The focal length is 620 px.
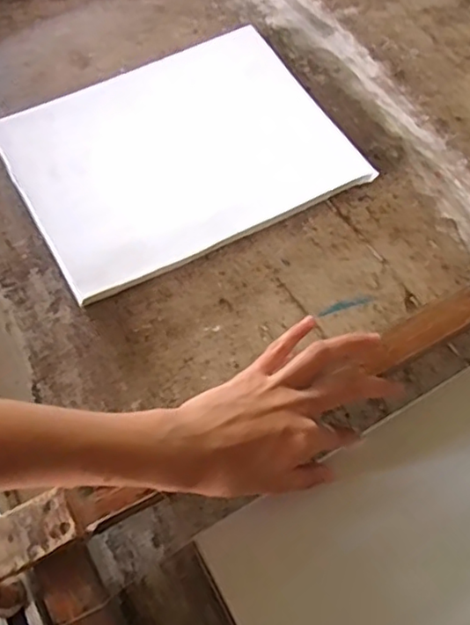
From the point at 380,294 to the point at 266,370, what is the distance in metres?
0.149

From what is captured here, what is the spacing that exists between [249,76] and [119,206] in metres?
0.188

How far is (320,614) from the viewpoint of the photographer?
399mm

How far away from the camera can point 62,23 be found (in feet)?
1.956

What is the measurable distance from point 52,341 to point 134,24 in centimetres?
34.1

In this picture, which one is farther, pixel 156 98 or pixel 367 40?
pixel 367 40

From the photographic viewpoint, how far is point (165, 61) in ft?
1.888

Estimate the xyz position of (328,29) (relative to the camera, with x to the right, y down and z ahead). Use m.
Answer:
(0.094, -0.288, 0.620)

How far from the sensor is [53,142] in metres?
0.522

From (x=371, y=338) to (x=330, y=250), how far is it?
0.120 meters

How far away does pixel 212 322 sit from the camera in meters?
0.482

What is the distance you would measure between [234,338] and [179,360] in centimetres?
4.6

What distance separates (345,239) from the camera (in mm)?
523

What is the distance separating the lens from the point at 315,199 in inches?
20.70

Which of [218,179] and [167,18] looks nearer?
[218,179]

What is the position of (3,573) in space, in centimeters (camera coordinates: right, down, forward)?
(-13.0, 14.5, 34.4)

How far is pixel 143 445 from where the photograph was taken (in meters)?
0.345

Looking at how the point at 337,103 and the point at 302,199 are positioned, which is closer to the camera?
the point at 302,199

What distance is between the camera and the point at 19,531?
35.3 cm

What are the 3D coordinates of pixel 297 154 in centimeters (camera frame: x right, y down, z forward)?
(5.4, -14.1, 54.5)

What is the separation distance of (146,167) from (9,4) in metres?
0.246

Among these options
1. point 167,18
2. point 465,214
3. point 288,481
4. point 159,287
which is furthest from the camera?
point 167,18

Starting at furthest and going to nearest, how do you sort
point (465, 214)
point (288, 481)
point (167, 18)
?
point (167, 18), point (465, 214), point (288, 481)
